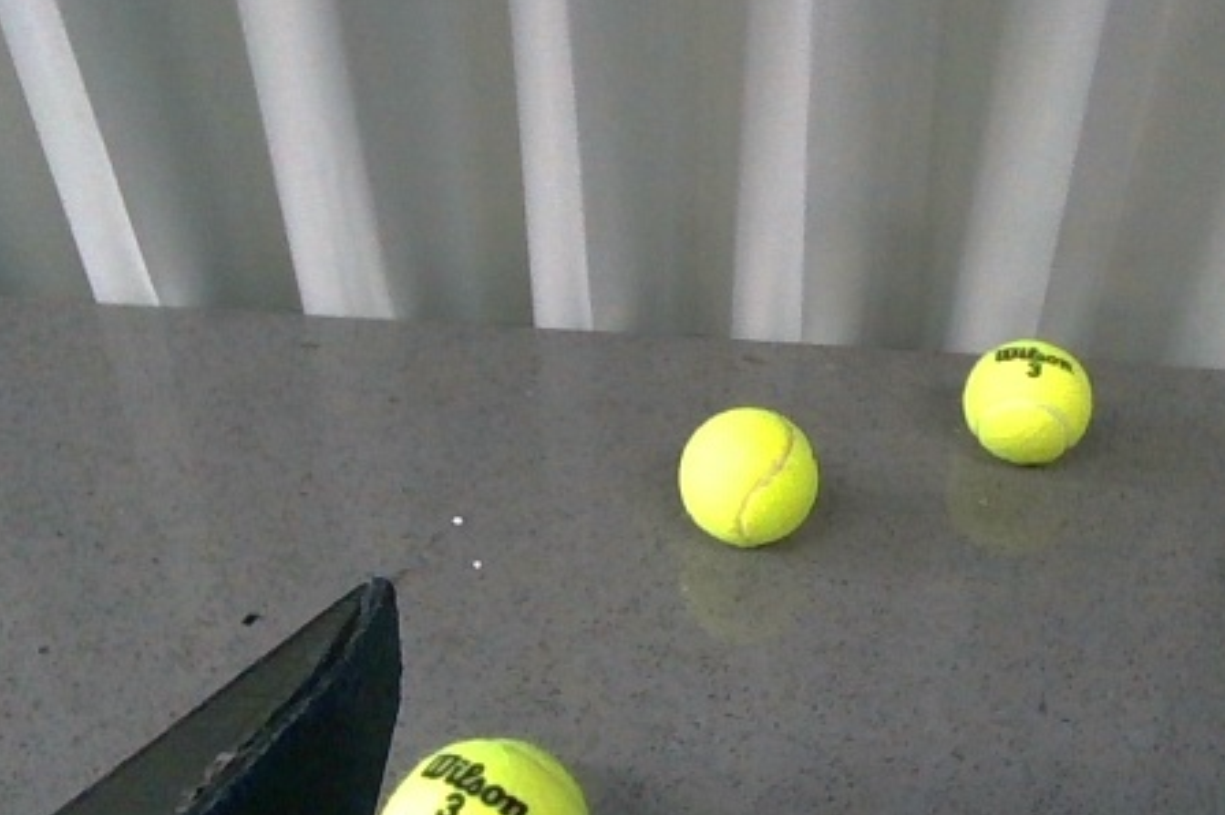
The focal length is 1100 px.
please estimate depth for the lettered ball located at [1026, 395] Close to 581 mm.
Please work out how wide the lettered ball located at [1026, 395] is. roughly 68 mm
